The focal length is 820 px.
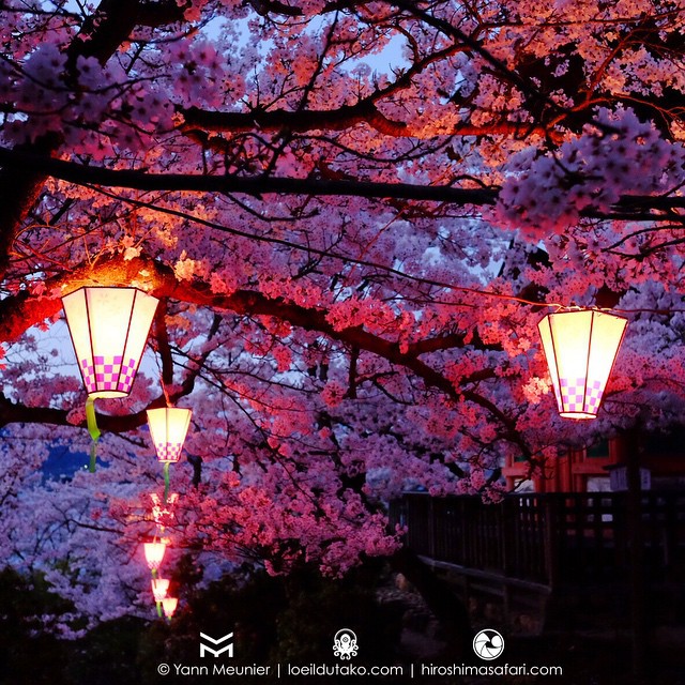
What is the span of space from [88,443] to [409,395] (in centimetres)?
640

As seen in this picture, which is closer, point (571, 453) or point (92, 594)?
point (571, 453)

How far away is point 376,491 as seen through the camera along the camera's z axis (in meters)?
17.3

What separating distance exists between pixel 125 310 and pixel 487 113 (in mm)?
3713

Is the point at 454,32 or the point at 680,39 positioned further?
the point at 680,39

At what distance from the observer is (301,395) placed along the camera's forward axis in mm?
13688

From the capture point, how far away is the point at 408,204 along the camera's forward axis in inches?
262

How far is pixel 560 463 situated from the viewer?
15664 mm

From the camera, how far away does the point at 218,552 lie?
13.1 meters

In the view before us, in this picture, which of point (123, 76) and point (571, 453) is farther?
point (571, 453)

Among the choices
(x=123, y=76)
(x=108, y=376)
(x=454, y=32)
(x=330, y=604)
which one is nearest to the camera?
(x=454, y=32)

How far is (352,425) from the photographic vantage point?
1504 cm

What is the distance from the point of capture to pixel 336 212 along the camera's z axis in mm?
10383

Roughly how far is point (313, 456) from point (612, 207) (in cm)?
1172

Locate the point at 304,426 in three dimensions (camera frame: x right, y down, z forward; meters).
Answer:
(-0.47, 1.03, 10.03)

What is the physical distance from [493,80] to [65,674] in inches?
711

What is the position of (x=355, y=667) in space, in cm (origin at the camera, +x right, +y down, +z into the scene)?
(21, 503, 1269)

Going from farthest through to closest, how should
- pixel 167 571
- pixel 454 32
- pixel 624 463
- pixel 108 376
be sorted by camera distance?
pixel 167 571 → pixel 624 463 → pixel 108 376 → pixel 454 32

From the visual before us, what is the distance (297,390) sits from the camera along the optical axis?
13.4 meters

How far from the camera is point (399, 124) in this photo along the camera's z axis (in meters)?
5.68

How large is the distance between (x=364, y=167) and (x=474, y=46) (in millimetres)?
6185

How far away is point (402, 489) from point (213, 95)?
15.2 m

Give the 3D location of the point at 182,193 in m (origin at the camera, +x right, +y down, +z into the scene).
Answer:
(-1.81, -1.69, 9.25)
